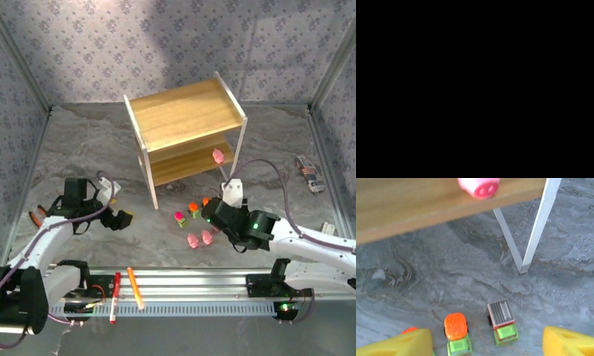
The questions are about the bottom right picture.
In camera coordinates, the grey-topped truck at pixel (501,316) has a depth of 22.3 cm.
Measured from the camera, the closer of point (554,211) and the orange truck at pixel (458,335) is the orange truck at pixel (458,335).
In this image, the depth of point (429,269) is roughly 29.9 cm.
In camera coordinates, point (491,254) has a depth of 30.2 cm.
